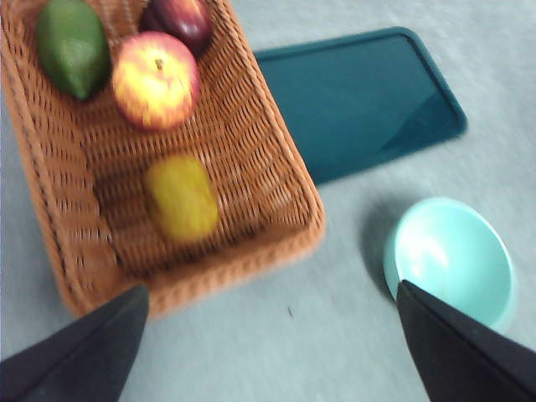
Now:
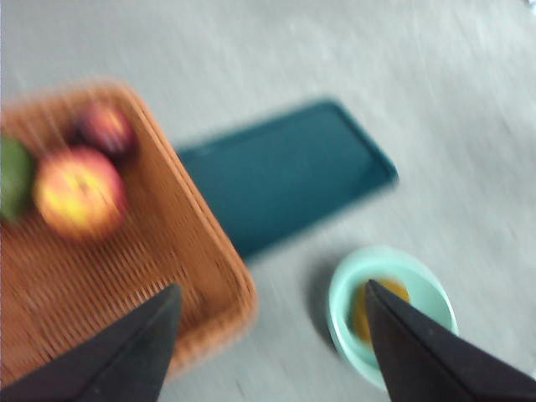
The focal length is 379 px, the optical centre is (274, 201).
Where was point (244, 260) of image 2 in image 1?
hidden
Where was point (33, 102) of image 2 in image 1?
out of view
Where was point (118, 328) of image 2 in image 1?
on the gripper
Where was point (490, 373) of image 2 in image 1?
on the gripper
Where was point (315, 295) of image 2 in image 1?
[370, 233]
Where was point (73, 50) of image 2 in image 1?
out of view
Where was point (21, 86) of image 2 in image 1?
out of view
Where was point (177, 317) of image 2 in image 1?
on the gripper
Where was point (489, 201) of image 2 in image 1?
out of view
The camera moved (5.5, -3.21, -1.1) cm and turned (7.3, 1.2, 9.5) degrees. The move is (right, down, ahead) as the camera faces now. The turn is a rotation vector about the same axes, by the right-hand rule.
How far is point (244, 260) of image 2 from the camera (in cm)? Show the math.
Same point in image 1: hidden, so can't triangulate
Depth ≈ 39.3 cm
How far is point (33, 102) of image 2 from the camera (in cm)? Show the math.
Same point in image 1: out of view, so can't triangulate
Depth ≈ 36.2 cm
